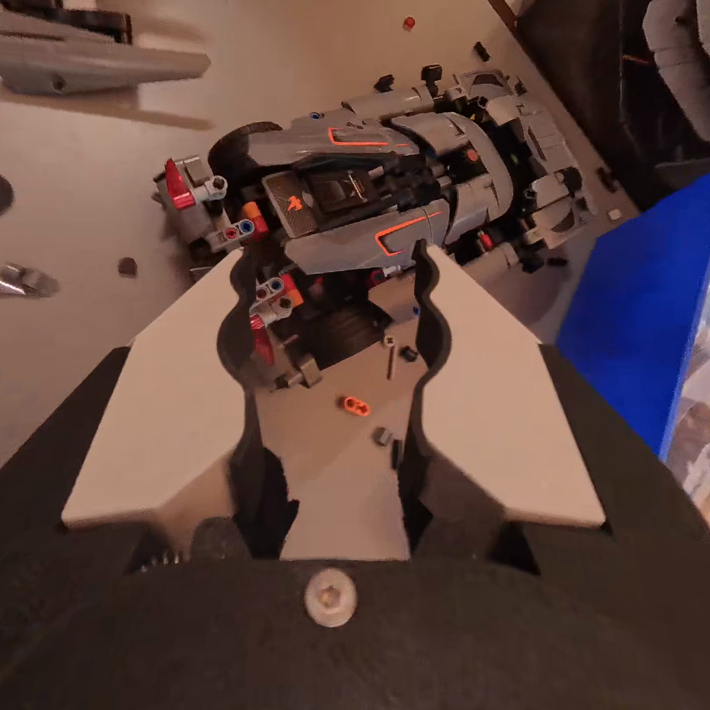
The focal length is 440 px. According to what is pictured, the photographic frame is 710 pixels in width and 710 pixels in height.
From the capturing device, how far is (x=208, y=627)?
51 millimetres

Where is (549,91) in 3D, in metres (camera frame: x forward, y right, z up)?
(0.360, 0.167, 0.231)

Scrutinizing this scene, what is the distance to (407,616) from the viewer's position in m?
0.053

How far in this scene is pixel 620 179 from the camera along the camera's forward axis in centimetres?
38.0

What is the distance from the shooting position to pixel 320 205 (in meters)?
0.153

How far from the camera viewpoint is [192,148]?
0.755 feet

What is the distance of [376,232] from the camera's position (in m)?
0.170

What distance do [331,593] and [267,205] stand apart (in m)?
0.181

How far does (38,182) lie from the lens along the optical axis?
0.198 meters

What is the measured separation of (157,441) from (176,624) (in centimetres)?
2.9

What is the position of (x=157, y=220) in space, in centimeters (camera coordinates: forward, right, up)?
(21.9, -10.5, 7.3)

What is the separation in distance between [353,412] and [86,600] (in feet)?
0.649

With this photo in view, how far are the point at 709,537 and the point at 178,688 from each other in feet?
0.221

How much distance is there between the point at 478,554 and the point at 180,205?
0.166 m

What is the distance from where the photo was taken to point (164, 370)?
84 mm

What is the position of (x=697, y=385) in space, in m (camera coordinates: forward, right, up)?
(0.225, 0.163, -0.011)

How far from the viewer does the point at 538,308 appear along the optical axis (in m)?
0.319
